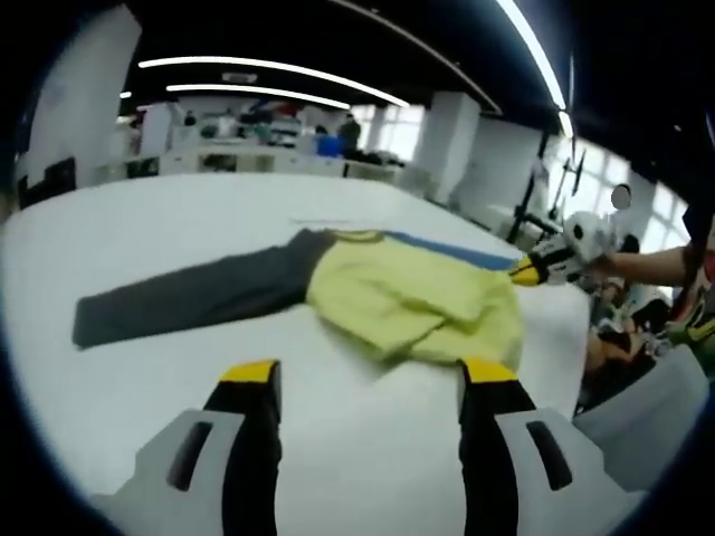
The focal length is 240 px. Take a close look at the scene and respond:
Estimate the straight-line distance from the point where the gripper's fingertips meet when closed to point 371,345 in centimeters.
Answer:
8.4

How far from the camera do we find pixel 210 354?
0.164 metres

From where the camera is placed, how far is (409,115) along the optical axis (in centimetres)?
479.7

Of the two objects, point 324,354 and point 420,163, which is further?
point 420,163

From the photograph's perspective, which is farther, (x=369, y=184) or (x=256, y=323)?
(x=369, y=184)

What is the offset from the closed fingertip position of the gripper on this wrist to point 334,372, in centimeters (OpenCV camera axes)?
(-2.6, 4.6, 6.6)

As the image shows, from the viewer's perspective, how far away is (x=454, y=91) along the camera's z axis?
348.8 cm

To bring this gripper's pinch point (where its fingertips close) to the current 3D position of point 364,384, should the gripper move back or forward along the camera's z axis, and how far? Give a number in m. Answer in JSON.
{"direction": "forward", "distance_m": 0.061}

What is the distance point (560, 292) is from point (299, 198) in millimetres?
793

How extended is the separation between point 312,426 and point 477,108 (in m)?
5.297

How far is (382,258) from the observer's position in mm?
403

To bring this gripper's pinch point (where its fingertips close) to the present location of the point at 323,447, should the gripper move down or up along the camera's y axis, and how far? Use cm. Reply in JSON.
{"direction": "down", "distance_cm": 7.8}

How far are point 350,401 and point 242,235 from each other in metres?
0.330

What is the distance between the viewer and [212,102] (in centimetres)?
391.9

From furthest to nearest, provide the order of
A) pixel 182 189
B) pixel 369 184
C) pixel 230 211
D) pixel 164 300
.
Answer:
pixel 369 184 → pixel 182 189 → pixel 230 211 → pixel 164 300

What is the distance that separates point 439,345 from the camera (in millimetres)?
233

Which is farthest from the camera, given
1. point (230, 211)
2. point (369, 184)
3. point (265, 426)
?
point (369, 184)

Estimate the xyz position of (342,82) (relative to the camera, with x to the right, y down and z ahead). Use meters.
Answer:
(-0.538, -3.906, 4.030)

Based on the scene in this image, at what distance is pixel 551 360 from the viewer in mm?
247

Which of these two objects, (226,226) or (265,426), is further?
(226,226)

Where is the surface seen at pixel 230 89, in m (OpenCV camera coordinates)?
(-3.403, -4.304, 3.985)

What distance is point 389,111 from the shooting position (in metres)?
5.140

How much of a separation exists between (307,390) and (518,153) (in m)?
5.138

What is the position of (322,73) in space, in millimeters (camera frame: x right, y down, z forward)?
(-928, -3907, 3677)

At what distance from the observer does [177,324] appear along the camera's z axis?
0.172m

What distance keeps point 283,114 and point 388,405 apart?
6461 mm

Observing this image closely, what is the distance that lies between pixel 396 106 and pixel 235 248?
241.22 inches
